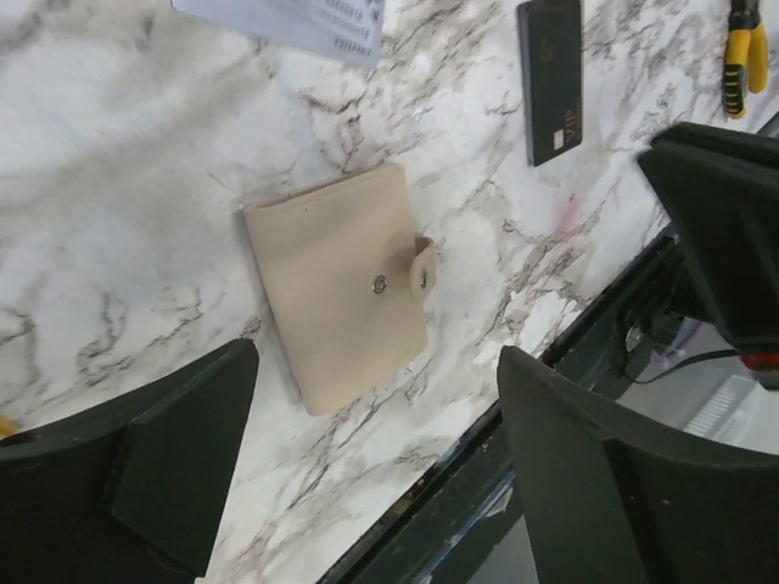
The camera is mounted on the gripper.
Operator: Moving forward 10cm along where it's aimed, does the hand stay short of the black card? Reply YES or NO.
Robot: YES
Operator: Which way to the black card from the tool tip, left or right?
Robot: right
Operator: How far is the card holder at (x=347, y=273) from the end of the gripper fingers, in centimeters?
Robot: 7.0
